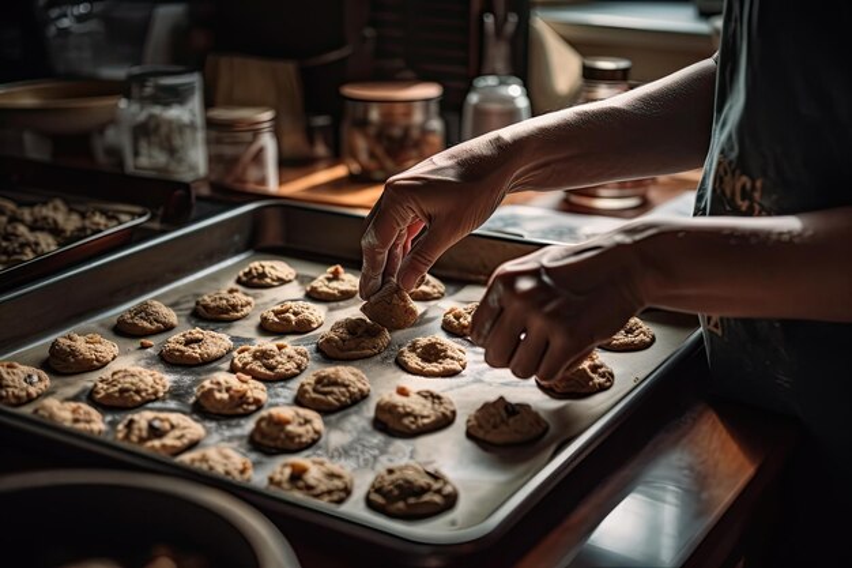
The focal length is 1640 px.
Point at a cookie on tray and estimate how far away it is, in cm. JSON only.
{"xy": [159, 431], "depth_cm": 124.7}
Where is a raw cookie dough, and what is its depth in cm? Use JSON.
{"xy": [411, 492], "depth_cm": 116.2}
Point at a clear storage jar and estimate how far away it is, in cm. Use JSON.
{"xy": [389, 127], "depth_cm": 182.7}
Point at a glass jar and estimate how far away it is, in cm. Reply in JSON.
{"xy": [164, 123], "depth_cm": 181.4}
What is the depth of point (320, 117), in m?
1.954
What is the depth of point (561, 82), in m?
1.958
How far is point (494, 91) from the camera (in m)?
1.824
